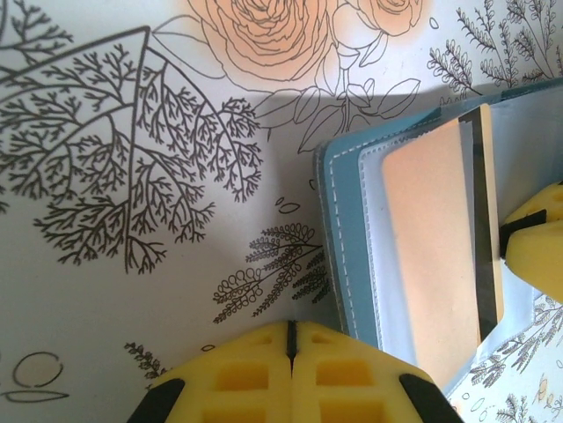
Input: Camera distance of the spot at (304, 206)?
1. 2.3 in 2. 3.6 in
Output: 2
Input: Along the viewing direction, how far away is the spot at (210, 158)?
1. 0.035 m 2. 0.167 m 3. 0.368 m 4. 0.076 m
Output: 4
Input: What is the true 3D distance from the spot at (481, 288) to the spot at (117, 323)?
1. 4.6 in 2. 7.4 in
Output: 1
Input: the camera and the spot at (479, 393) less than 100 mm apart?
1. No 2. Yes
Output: 1
